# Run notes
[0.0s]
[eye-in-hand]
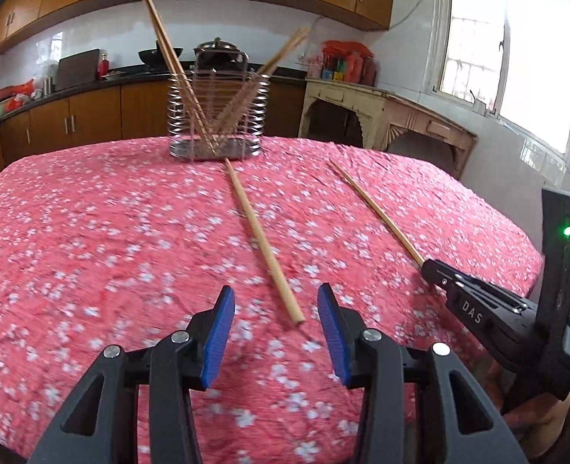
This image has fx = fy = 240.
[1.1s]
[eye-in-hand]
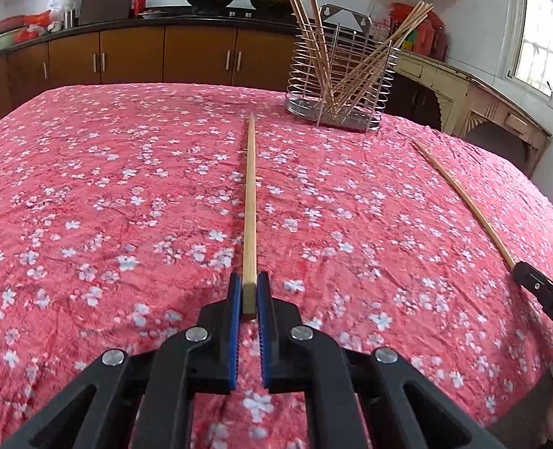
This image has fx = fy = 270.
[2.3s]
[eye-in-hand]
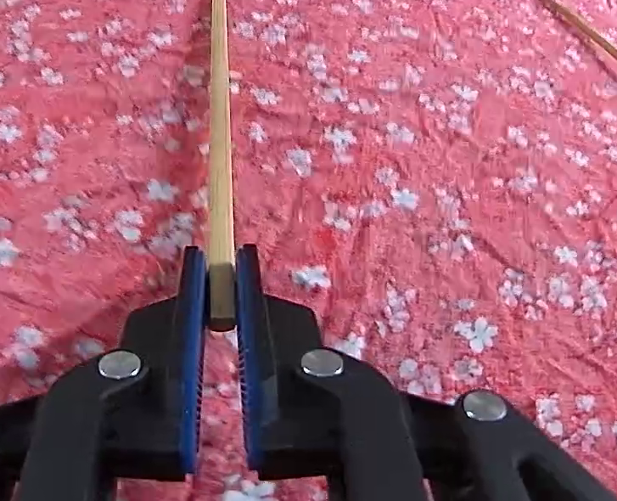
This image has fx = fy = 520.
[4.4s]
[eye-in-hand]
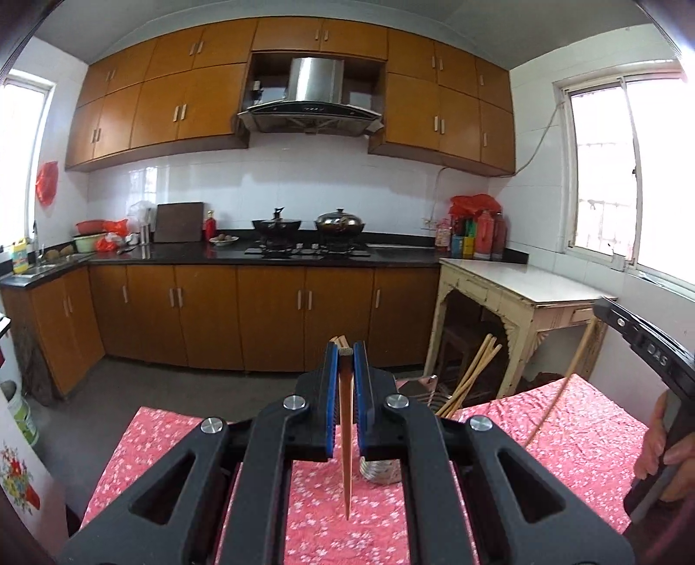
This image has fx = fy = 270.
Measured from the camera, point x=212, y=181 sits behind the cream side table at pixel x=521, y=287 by 73.9 centimeters.
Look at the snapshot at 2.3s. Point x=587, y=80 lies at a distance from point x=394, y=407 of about 26.7 centimeters.
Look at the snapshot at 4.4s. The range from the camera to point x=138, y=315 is 127.3 centimeters.
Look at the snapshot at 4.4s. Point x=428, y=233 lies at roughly 204.1 centimeters from the camera.
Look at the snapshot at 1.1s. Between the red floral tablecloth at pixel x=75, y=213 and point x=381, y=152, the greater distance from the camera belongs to point x=381, y=152.
